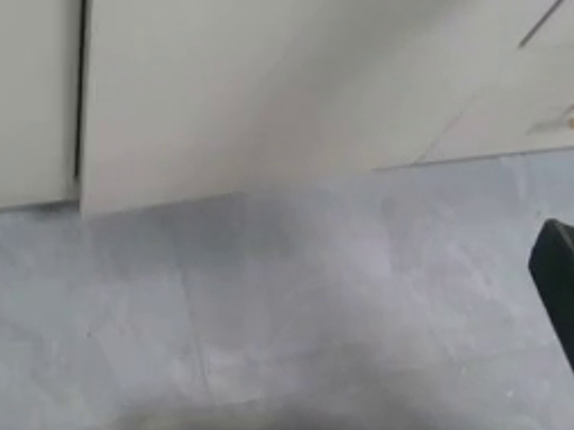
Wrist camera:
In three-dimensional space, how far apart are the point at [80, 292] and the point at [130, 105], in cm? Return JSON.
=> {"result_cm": 27.8}
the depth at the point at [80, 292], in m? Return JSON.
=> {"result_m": 0.842}
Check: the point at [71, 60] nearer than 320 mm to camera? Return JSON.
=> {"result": false}
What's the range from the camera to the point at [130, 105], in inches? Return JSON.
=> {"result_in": 26.0}
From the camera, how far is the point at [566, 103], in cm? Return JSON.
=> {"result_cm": 91.2}
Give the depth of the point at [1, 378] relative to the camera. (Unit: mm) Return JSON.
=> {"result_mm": 778}
